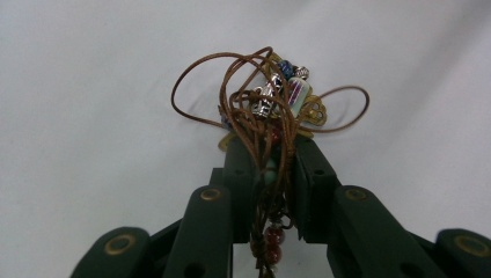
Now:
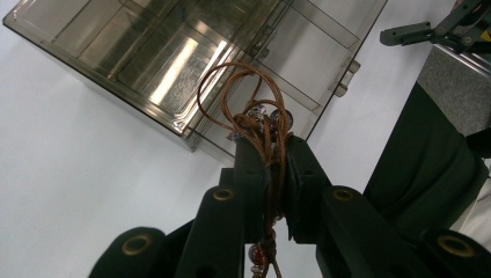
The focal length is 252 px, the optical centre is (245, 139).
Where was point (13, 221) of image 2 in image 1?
out of view
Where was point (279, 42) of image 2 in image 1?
out of view
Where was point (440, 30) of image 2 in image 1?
moved
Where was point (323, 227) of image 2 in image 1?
on the gripper
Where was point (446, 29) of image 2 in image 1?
out of view
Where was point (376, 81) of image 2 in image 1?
out of view
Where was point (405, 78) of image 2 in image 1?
out of view
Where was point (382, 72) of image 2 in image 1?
out of view
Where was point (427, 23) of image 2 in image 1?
out of view
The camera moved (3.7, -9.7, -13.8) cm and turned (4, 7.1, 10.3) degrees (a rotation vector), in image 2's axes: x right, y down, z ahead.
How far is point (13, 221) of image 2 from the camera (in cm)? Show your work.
Match in image 1: out of view, so can't triangulate
Depth ≈ 22.8 cm
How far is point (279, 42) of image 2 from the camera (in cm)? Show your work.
Match in image 1: out of view, so can't triangulate
Depth ≈ 29.5 cm
